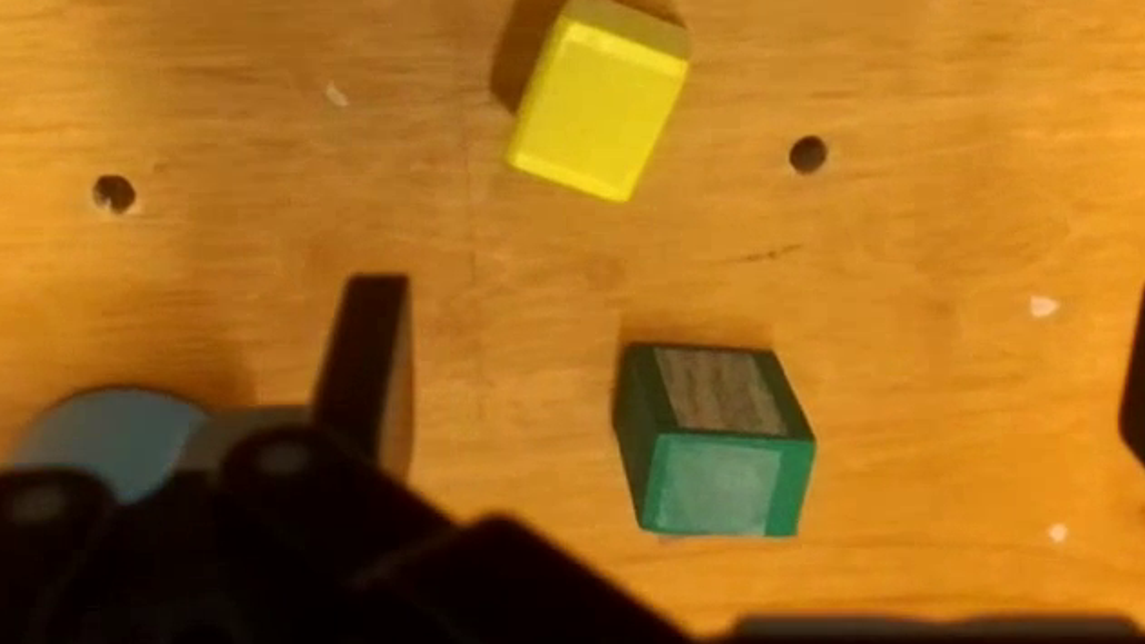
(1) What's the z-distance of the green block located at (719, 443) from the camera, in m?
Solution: 0.280 m
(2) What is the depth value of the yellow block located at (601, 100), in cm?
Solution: 26.3 cm
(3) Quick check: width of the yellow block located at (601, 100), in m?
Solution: 0.029 m
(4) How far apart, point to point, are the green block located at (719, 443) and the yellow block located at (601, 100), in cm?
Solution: 7.7 cm
